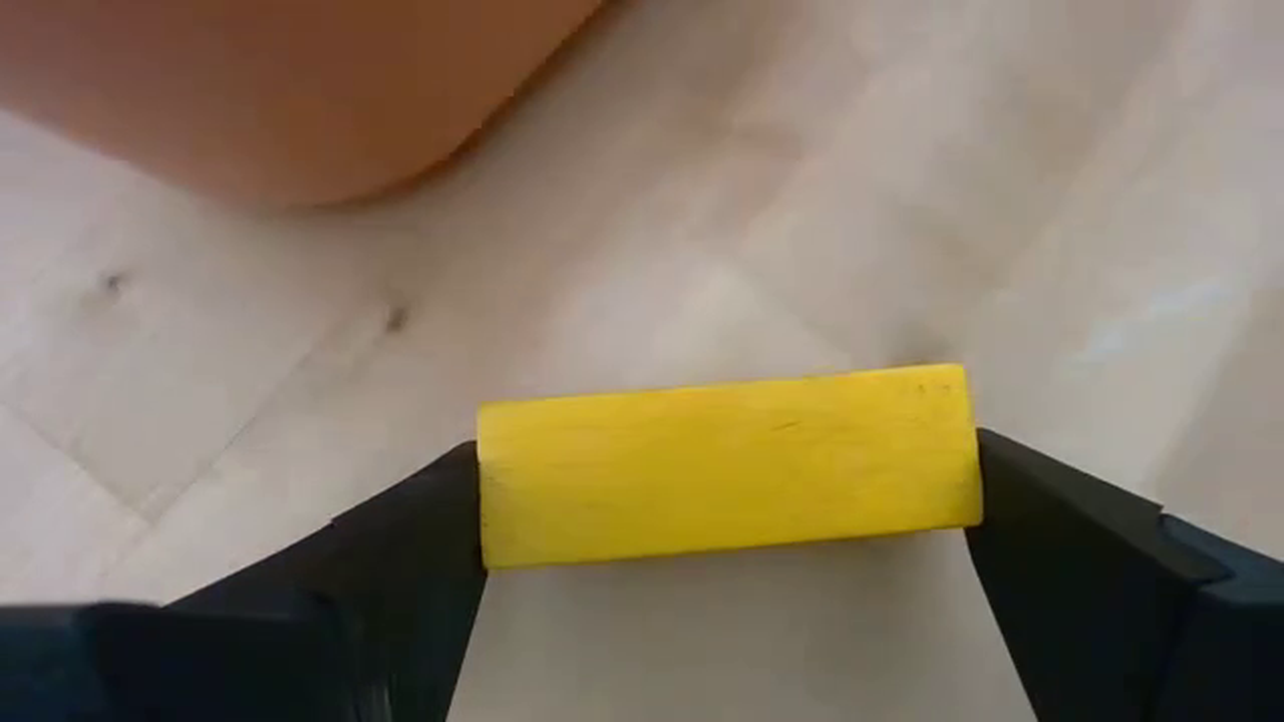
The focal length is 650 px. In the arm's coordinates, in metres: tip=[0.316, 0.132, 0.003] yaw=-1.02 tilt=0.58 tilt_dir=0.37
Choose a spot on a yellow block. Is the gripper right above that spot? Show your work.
Yellow block: pixel (727, 466)
Going straight down, the gripper lands at: (707, 480)
Gap right in the picture ≈ -0.001 m
Gap up in the picture ≈ 0.001 m
Picture right, in the arm's axes = (cos(yaw), sin(yaw)) = (cos(-1.02), sin(-1.02)) = (0.523, -0.852)
Picture up, in the arm's axes = (-sin(yaw), cos(yaw)) = (0.852, 0.523)
Move = gap right * picture right + gap up * picture up = -0.001 * (0.523, -0.852) + 0.001 * (0.852, 0.523) = (0.000, 0.001) m
Target = tip + move = (0.316, 0.132) + (0.000, 0.001) = (0.316, 0.133) m
Distance to move = sqrt(0.000^2 + 0.001^2) = 0.001 m
Lined up (within 0.02 m)? 0.001 < 0.02, so yes
